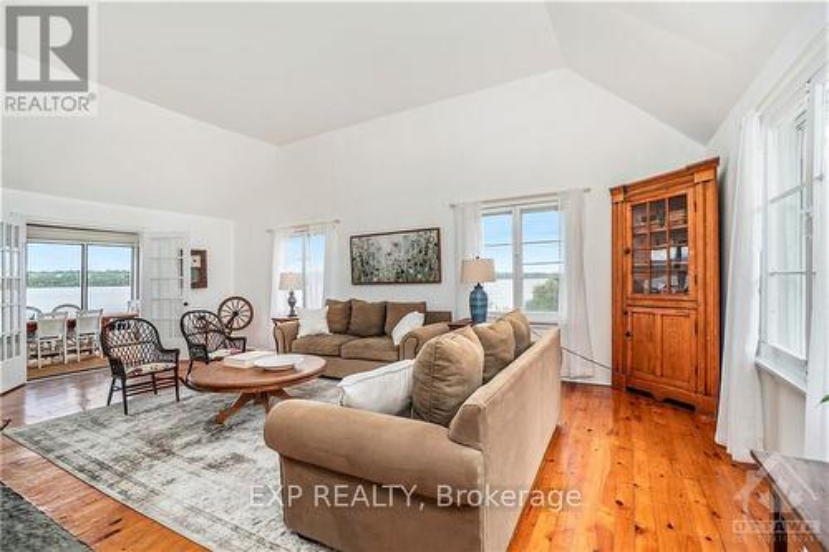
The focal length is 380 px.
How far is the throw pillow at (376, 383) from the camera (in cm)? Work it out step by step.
Endpoints: (338, 387), (412, 387)
True size: about 33.4 cm
Apparent size = 412 - 338 = 74 px
Distance = focal length * true size / apparent size = 380 * 33.4 / 74 = 171.5 cm
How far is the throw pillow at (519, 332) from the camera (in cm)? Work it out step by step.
Endpoints: (510, 310), (525, 350)
True size: about 29.0 cm
Apparent size = sqrt((525 - 510)^2 + (350 - 310)^2) = 43 px
Distance = focal length * true size / apparent size = 380 * 29.0 / 43 = 256.3 cm
